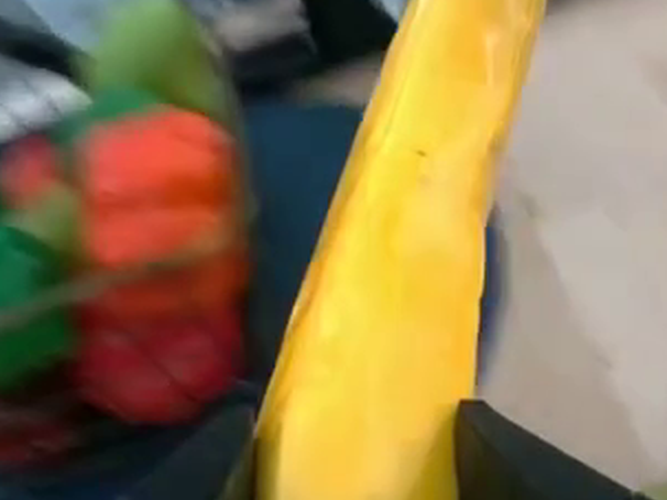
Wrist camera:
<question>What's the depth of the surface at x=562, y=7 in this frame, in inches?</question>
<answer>19.8</answer>
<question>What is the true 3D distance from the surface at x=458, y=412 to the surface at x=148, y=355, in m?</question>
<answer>0.203</answer>
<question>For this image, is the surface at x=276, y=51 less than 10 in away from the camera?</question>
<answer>No</answer>
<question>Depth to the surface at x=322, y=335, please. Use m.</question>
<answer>0.102</answer>
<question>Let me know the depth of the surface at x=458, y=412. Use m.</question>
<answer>0.101</answer>
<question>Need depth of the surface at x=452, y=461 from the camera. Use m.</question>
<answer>0.097</answer>
